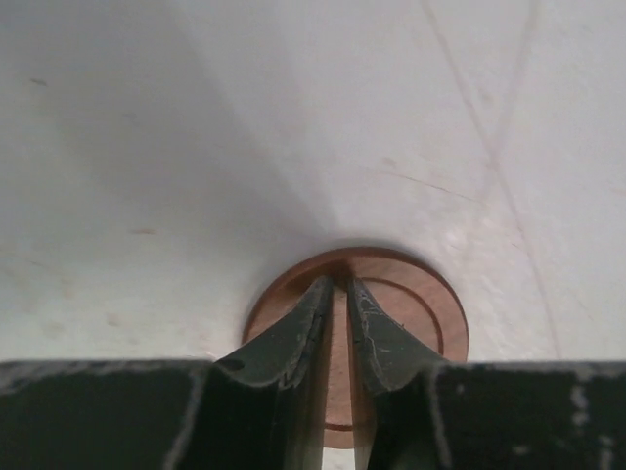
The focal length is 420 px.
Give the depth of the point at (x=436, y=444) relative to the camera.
1.3 in.
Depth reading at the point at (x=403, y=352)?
3.2 in.
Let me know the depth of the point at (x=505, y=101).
5.5 in.
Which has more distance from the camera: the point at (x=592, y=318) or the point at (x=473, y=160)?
The point at (x=592, y=318).
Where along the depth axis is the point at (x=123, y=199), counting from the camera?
5.7 in.
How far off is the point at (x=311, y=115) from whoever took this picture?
5.4 in.
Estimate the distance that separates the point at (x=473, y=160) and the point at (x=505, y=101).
0.9 in.
